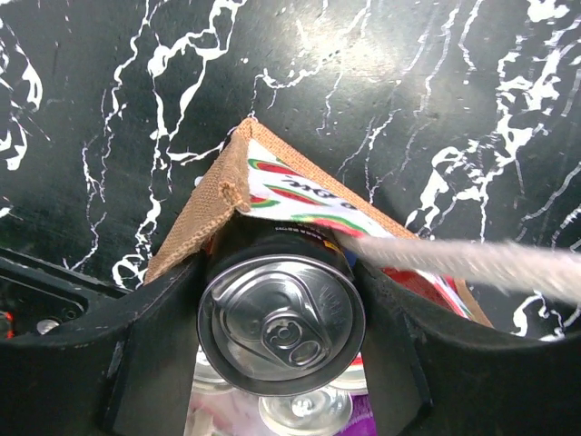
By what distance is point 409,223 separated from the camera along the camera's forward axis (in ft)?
0.941

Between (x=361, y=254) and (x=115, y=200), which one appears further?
(x=115, y=200)

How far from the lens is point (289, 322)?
4.54 inches

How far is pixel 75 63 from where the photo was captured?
234mm

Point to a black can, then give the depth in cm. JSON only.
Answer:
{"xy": [282, 323], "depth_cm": 11.5}

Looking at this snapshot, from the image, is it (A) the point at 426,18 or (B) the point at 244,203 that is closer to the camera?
(B) the point at 244,203

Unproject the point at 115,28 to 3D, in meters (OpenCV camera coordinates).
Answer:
(-0.109, -0.124, 0.227)

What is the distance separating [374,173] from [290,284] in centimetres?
17.7

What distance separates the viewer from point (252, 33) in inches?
9.08

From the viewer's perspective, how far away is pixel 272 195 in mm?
149

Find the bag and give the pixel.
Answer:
(195, 226)

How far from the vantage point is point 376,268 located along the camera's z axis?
0.423 ft

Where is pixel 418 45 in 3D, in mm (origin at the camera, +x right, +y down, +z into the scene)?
(90, -117, 237)

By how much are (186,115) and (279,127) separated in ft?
0.215

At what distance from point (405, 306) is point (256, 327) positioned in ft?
0.163

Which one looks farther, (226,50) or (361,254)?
(226,50)

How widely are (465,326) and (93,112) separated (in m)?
0.261

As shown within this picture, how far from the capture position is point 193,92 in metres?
0.244

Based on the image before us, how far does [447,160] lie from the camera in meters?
0.267
